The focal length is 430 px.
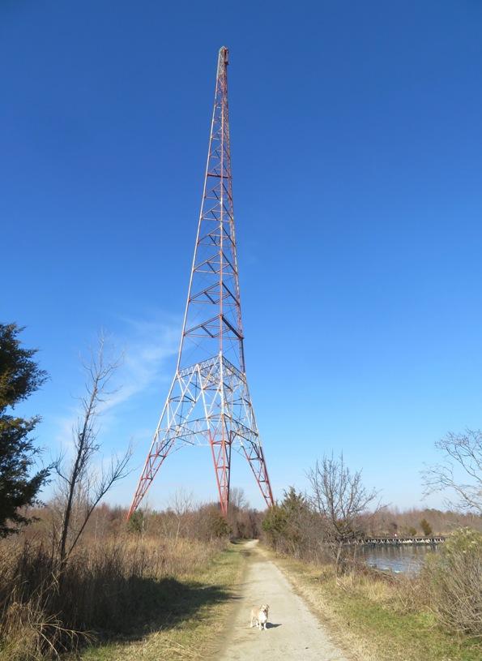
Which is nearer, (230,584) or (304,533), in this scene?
(230,584)

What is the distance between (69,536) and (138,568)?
7.27 feet

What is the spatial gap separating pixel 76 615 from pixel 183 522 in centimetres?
2397

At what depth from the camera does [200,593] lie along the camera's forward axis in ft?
44.2

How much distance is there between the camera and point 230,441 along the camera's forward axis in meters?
29.5

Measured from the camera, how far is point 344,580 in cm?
1397

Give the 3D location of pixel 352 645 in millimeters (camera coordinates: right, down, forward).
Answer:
(1969, 5551, 7508)

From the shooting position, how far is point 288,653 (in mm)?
7250

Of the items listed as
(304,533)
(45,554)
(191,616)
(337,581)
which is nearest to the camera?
(45,554)

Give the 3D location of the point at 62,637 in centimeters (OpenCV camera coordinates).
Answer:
(-310, 532, 741)

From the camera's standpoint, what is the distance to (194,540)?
88.2 ft

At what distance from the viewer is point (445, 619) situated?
7918 mm

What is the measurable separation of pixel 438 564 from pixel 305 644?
10.8 feet

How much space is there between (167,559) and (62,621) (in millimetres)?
10100

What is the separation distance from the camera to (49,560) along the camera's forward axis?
316 inches

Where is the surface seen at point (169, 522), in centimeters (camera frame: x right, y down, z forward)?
(-463, 1247, 2769)

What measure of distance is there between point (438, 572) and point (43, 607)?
745cm

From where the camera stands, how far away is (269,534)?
36.3 metres

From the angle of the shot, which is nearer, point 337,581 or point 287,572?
point 337,581

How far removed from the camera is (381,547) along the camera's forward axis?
71.6 meters

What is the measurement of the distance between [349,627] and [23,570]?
6470mm

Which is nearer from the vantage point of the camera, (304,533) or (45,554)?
(45,554)

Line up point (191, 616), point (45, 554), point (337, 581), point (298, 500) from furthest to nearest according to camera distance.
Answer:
point (298, 500) > point (337, 581) > point (191, 616) > point (45, 554)
